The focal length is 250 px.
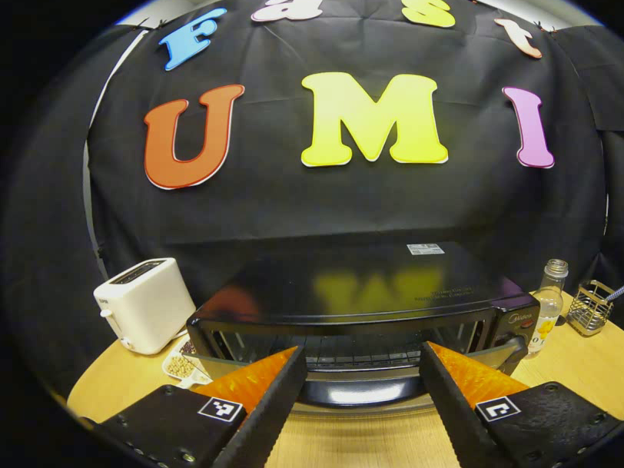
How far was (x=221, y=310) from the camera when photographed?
0.20 meters

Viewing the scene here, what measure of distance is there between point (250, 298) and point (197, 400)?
155 millimetres

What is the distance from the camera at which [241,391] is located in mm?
87

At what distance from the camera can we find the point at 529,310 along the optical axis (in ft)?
0.43

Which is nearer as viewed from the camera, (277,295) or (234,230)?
(277,295)

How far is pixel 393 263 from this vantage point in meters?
0.27

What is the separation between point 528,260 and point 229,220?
2.551ft

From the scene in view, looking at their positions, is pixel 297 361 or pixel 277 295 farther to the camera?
pixel 277 295

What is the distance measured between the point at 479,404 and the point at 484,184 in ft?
1.82

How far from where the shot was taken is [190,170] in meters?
0.52

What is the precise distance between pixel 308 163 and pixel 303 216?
12.6 cm

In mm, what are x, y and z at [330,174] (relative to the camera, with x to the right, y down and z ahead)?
(33, -140, 493)

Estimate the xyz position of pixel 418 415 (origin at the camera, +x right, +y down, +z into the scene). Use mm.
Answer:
(112, 249, 196)

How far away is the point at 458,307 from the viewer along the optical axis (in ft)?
0.51

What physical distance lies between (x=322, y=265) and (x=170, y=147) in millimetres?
534

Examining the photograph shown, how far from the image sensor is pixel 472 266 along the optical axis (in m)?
0.23

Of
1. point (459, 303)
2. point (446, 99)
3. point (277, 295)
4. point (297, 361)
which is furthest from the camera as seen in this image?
point (446, 99)

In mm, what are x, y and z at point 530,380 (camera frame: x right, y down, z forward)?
(290, 235, 176)

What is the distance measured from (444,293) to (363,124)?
1.445ft

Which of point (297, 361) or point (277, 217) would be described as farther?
point (277, 217)

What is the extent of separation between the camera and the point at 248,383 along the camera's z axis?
0.313ft

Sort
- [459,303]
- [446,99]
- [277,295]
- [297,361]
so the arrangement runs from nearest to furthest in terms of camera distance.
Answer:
[297,361] → [459,303] → [277,295] → [446,99]

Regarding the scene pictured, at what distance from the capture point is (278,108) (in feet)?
1.60
